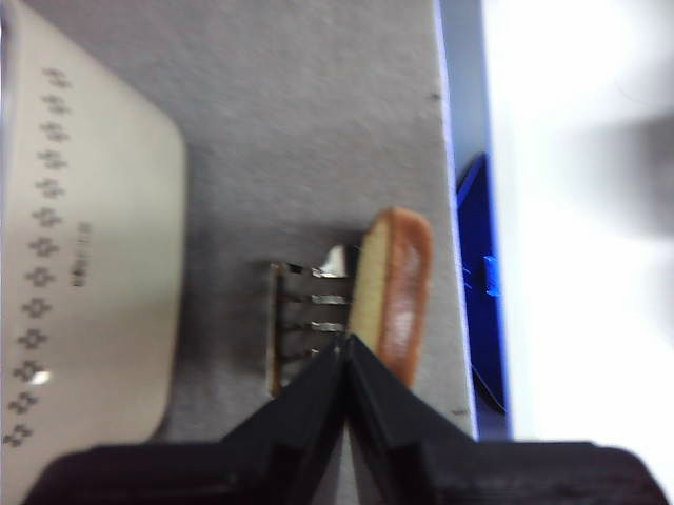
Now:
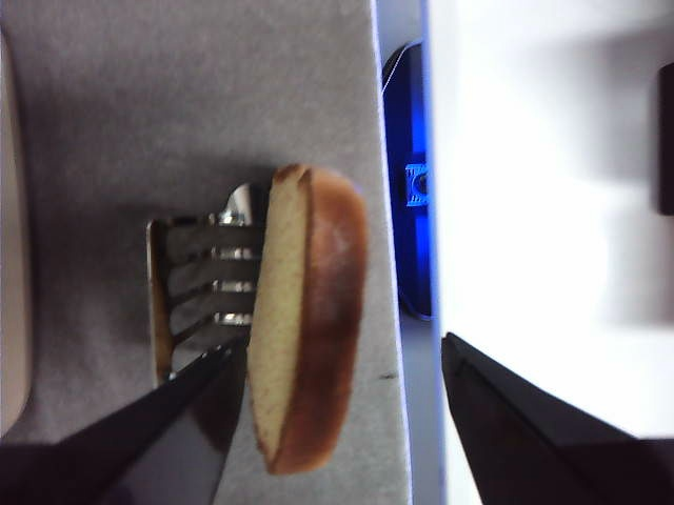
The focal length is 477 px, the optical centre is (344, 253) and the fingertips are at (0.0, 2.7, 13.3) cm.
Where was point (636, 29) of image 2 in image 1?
[668, 115]
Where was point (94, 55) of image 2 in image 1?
[240, 155]
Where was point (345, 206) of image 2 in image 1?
[417, 229]
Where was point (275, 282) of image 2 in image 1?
[365, 287]
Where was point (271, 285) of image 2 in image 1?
[362, 290]
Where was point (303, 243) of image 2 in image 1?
[388, 256]
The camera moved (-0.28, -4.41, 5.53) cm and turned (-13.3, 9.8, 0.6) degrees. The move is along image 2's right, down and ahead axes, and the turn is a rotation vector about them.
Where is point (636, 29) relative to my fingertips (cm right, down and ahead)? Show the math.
Same point in image 1: (668, 115)
Lens distortion: small
With the camera's turn undone = (668, 115) rotated by (13.3, -9.8, -0.6) degrees = (582, 2)
Shift in x = 582 - 636 = -54 px
Pixels from centre = 582 - 344 = 238 px
Depth = (focal length × move right - pixels from centre × move ahead) / shift = (477 × (-0.28) - 238 × 5.53) / (-54) = (-133.56 - 1316.14) / (-54) = -1449.7 / (-54) = 26.8 cm
Right of the camera = (x - centre x) × depth / focal length = (636 - 344) × 26.8 / 477 = 16.4 cm
Down from the camera = (y - centre y) × depth / focal length = (29 - 253) × 26.8 / 477 = -12.6 cm
From the fingertips = (right, down, depth) - fingertips = (16.4, -12.6, 26.8) - (0.0, 2.7, 13.3) = (16.4, -15.3, 13.5) cm
Would the fingertips close on that exact spot? no
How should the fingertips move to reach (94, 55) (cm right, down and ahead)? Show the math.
Same point in image 1: (240, 155)
Lens distortion: small
With the camera's turn undone = (240, 155) rotated by (13.3, -9.8, -0.6) degrees = (135, 23)
Shift in x = 135 - 94 = 41 px
Pixels from centre = 135 - 344 = -209 px
Depth = (focal length × move right - pixels from centre × move ahead) / shift = (477 × (-0.28) - (-209) × 5.53) / 41 = (-133.56 - (-1155.77)) / 41 = 1022.21 / 41 = 24.9 cm
Right of the camera = (x - centre x) × depth / focal length = (94 - 344) × 24.9 / 477 = -13.1 cm
Down from the camera = (y - centre y) × depth / focal length = (55 - 253) × 24.9 / 477 = -10.3 cm
From the fingertips = (right, down, depth) - fingertips = (-13.1, -10.3, 24.9) - (0.0, 2.7, 13.3) = (-13.1, -13.0, 11.6) cm
Would the fingertips close on that exact spot? no
